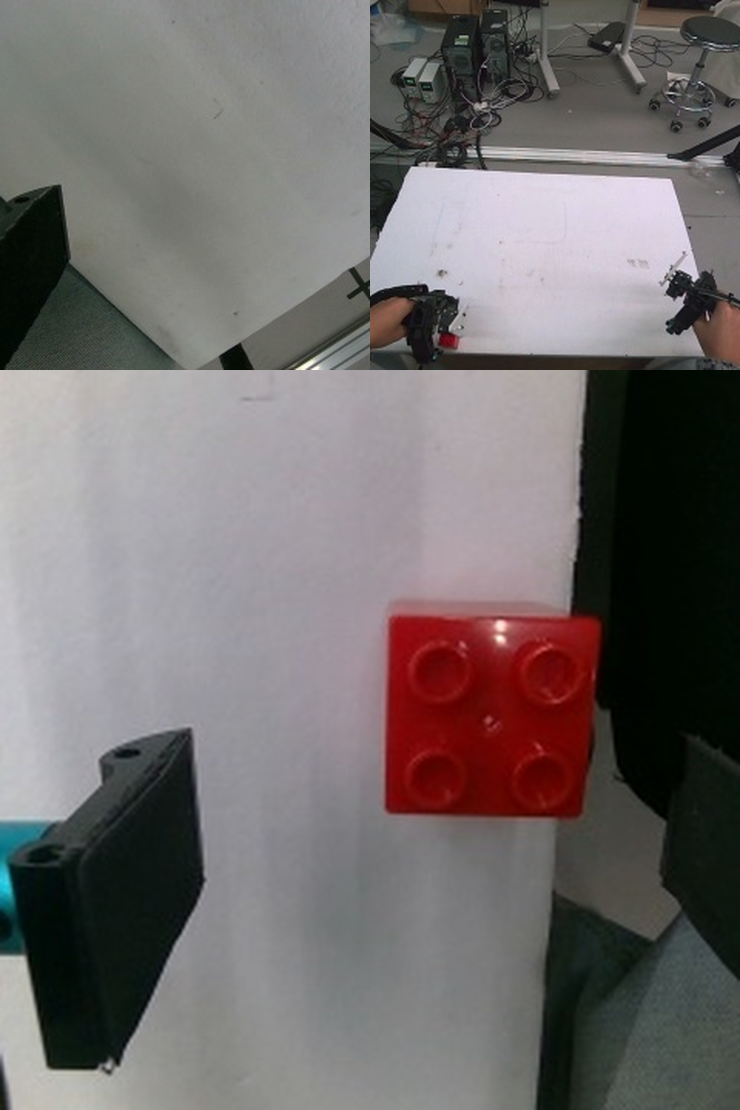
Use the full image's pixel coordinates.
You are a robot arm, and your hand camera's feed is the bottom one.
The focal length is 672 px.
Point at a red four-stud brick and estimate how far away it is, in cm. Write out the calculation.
Location: (492, 711)
Edges: (386, 712), (594, 712)
Apparent size = 594 - 386 = 208 px
Actual size: about 3.1 cm
Distance from the camera = focal length * actual size / apparent size = 672 * 3.1 / 208 = 10.0 cm
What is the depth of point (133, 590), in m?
0.141
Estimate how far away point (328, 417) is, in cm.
13.1
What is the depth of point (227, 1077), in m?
0.168
